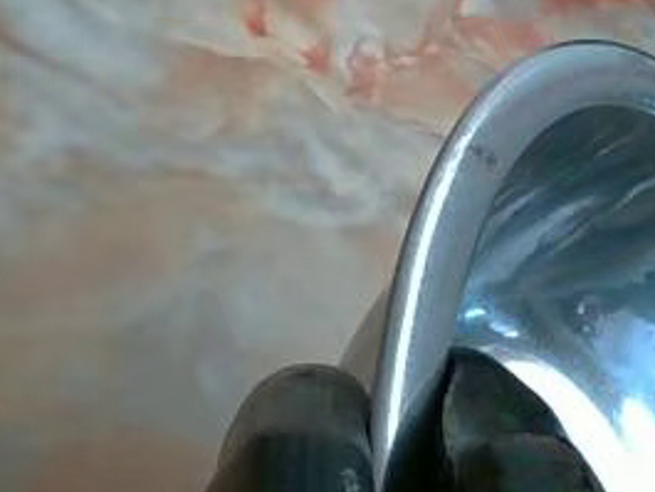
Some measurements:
Estimate the distance between the camera and pixel (82, 335). (in centimetres)
Roughly 21.3 centimeters from the viewpoint.
Which is closest to the camera between pixel (189, 70) and pixel (50, 480)?
Pixel (50, 480) is the nearer one.
Between pixel (203, 416) and pixel (347, 28), how much farther out is the latter? (in centimetres)
Something like 13.2 centimeters.
Which is further into the scene, pixel (82, 223) or pixel (174, 40)?
Pixel (174, 40) is more distant.
How much is the distance from pixel (174, 40) to pixel (82, 335)? (in centimetres)
~11.1 centimeters
need distance pixel (347, 28) to pixel (82, 223)
(in centimetres)
It's about 14.9 centimeters.
Tell me the distance between pixel (50, 480) and pixel (189, 70). (in centimetres)
approx 13.7 centimeters
